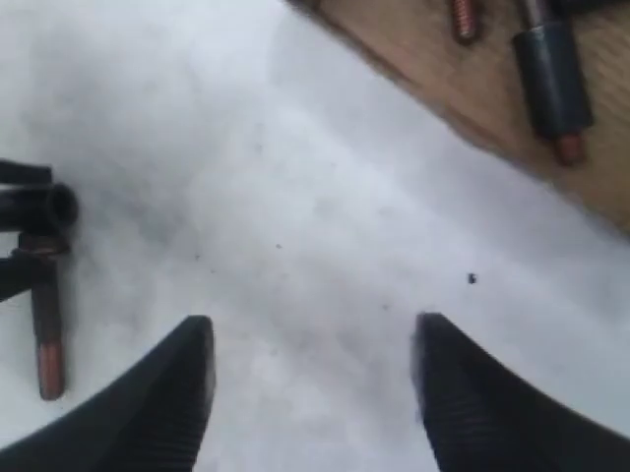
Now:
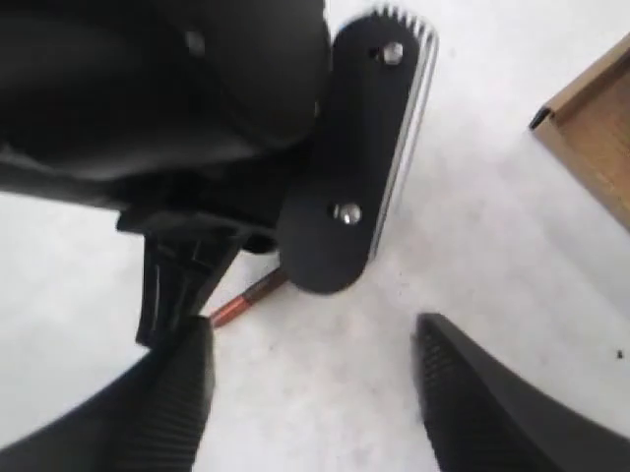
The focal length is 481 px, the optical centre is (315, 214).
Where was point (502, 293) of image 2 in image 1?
[312, 238]
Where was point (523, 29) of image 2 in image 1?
out of view
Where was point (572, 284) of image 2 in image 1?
[392, 204]
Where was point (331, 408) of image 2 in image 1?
hidden
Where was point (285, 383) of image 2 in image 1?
hidden
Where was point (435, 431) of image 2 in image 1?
on the gripper
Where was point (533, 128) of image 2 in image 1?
[291, 2]
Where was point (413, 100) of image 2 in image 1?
moved
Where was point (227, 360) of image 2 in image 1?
[15, 405]
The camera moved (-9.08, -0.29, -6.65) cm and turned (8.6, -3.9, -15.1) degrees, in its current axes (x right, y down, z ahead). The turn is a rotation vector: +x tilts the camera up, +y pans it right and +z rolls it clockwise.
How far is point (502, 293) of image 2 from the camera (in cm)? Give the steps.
Same point in image 1: (312, 238)
Lens distortion: small
Corrected for the turn = (312, 238) rotated by (-8.6, 3.9, 15.1) degrees = (329, 313)
Shift in x = 329 − 502 = -173 px
Pixels from centre = 329 − 315 = 14 px
Depth = (focal length × move right − pixels from centre × move ahead) / shift = (481 × (-9.08) − 14 × (-6.65)) / (-173) = (-4367.48 − (-93.1)) / (-173) = -4274.38 / (-173) = 24.7 cm
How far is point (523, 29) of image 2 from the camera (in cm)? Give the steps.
Same point in image 1: out of view, so can't triangulate
Depth by eye ≈ 25.6 cm
